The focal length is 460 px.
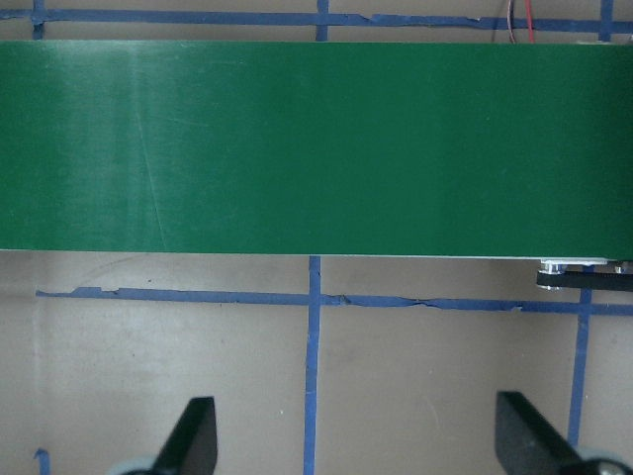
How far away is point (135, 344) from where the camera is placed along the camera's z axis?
41.6cm

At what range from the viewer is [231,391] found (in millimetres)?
419

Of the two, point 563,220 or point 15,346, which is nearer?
point 563,220

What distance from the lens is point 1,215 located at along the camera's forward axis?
0.335m

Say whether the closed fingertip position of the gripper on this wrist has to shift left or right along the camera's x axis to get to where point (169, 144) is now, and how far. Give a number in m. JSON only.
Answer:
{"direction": "left", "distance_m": 0.119}

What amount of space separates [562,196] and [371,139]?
14.1 cm

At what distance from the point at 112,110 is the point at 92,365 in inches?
9.19

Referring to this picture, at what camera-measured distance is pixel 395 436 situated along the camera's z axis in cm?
41.9

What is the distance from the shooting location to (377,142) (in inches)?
12.92

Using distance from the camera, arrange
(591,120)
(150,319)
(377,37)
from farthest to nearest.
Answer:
(150,319)
(377,37)
(591,120)

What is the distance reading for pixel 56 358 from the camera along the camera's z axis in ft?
1.374

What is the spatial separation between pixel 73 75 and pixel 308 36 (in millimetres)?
185

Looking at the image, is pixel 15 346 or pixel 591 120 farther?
pixel 15 346

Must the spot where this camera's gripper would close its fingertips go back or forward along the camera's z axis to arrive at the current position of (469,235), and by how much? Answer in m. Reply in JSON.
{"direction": "forward", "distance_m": 0.168}

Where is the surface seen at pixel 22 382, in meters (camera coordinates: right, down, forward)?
(-0.273, 0.133, 0.421)

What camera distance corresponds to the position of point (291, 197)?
0.331 m

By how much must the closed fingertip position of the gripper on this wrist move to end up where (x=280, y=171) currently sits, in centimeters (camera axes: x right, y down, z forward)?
(-3.9, -10.5, 17.1)

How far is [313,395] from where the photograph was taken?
417mm

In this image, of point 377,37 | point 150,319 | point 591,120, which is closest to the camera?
point 591,120

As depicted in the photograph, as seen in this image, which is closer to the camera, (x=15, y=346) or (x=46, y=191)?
(x=46, y=191)

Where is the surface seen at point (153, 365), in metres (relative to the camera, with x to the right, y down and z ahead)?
(-0.150, 0.116, 0.418)

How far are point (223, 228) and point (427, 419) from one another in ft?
0.836

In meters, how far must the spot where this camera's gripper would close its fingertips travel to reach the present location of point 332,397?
0.271

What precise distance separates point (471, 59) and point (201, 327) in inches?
12.16

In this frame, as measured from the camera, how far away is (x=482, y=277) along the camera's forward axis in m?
0.405

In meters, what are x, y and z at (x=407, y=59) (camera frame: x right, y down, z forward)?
(0.062, -0.124, 0.322)

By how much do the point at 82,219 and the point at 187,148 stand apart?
9.2cm
